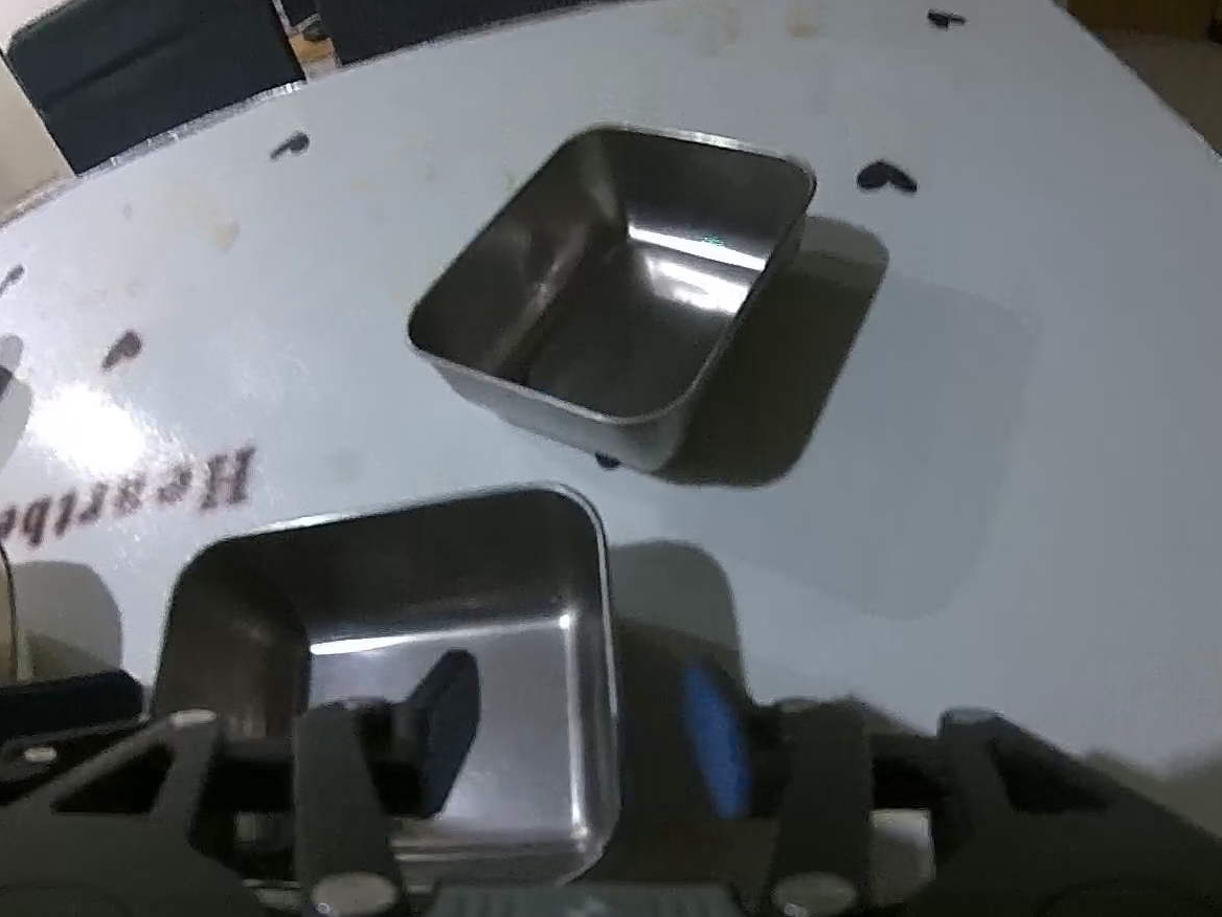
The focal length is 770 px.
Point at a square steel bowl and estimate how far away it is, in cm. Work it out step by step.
Position in the image: (587, 317)
Edge pixels: (506, 205), (731, 336)
Size in pixels = √((731 − 506)² + (336 − 205)²) = 260 px
Real size ≈ 8.9 cm
Distance = focal length × real size / size in pixels = 770 × 8.9 / 260 = 26.4 cm
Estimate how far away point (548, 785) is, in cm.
16.8
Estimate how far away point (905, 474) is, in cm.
22.7
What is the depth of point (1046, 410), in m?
0.23
